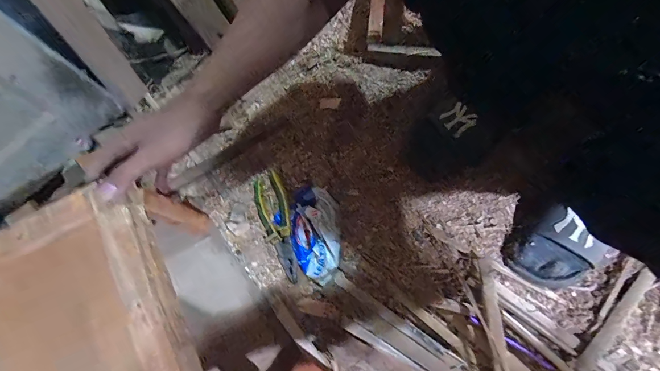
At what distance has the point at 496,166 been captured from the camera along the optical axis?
0.550 meters

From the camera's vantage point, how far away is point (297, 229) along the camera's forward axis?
51.4cm

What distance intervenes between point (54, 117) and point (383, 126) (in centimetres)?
52.6

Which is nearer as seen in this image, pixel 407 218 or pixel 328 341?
pixel 328 341

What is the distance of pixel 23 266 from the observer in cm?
30.8

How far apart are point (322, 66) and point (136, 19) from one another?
0.342m

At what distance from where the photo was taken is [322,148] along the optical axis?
0.544 m

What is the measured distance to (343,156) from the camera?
0.548 meters

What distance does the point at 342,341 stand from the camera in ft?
1.467

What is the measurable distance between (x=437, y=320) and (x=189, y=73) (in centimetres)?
60.5

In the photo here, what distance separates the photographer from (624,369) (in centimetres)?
42.2

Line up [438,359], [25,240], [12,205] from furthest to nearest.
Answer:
[12,205] > [438,359] > [25,240]

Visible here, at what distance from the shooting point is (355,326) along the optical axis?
0.460 m

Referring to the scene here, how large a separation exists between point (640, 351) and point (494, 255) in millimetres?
209

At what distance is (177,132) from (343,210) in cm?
26.7

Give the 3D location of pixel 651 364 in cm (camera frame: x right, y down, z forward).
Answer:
(42.5, 23.7, 42.9)

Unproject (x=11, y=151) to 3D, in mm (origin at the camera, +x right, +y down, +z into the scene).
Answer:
(-487, -53, 496)

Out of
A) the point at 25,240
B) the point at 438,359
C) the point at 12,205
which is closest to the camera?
the point at 25,240

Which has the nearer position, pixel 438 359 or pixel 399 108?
pixel 438 359

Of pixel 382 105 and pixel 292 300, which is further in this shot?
pixel 382 105

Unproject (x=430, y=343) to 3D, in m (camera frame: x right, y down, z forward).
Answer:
(0.142, 0.223, 0.456)

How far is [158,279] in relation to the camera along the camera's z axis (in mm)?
300

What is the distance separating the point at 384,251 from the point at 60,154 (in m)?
0.554
